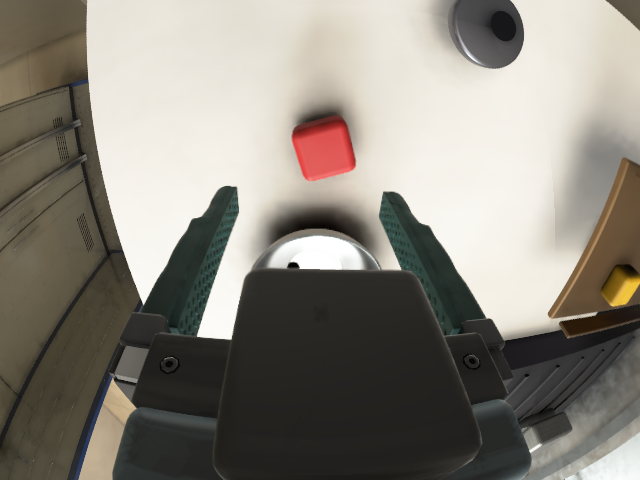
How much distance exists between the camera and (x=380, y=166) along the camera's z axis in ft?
0.964

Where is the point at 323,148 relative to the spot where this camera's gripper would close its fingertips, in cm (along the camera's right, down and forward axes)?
(0.8, -5.6, 7.9)

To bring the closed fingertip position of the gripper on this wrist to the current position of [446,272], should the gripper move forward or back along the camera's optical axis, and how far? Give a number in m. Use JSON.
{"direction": "back", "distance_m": 0.063}

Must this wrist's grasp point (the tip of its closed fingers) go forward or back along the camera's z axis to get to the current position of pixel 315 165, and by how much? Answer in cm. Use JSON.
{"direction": "forward", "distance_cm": 8.7}

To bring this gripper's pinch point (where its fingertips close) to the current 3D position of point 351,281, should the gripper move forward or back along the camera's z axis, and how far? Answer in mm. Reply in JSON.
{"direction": "back", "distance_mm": 118}

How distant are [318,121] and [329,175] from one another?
5.0cm

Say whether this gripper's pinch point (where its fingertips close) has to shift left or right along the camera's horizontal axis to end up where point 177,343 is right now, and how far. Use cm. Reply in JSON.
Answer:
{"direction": "left", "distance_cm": 2.6}

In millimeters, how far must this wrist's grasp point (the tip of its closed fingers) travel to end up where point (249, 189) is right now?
152

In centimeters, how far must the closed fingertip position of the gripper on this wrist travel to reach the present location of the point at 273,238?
17.5

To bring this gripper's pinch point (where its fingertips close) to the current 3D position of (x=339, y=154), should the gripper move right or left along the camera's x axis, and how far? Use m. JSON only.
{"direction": "right", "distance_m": 0.022}

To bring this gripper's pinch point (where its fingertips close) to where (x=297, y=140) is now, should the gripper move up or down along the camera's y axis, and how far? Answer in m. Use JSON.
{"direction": "up", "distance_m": 0.062}

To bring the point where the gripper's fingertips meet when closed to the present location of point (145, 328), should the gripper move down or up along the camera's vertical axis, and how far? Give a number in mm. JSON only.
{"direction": "down", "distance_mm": 46}

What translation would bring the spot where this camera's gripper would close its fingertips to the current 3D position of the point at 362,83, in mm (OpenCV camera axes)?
(44, -122, 80)

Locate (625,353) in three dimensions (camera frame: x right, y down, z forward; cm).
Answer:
(96.2, 35.7, 53.8)

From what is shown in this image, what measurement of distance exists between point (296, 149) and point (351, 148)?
0.048 m

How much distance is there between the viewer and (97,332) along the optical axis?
2.511 ft

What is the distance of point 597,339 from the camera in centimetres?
46.7

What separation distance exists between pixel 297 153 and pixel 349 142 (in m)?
0.046

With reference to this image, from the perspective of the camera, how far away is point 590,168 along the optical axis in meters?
0.295

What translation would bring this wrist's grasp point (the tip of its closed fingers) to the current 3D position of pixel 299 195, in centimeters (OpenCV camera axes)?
(-1.6, -2.4, 14.0)
